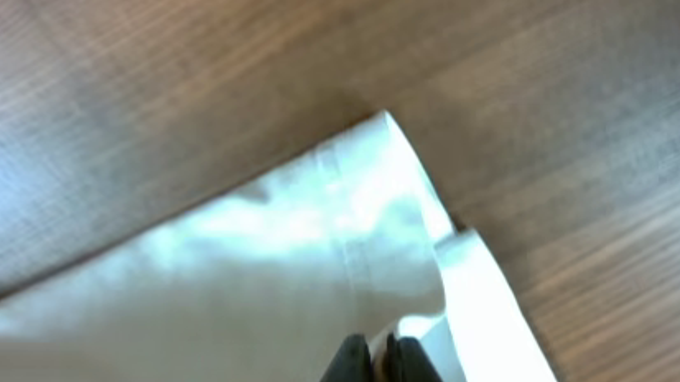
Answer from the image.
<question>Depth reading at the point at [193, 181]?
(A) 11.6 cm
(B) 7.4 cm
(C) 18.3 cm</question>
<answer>C</answer>
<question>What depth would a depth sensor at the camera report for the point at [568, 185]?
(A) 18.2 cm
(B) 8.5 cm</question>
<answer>A</answer>
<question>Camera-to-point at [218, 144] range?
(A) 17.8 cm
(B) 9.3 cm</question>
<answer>A</answer>
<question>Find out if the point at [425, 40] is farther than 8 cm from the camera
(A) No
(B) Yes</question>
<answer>B</answer>
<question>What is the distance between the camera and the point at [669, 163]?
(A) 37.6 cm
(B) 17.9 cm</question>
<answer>B</answer>
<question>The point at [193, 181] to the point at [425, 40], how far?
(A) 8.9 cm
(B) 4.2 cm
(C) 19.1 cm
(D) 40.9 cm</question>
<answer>A</answer>
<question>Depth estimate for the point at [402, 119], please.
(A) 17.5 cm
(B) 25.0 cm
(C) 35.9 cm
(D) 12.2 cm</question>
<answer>A</answer>
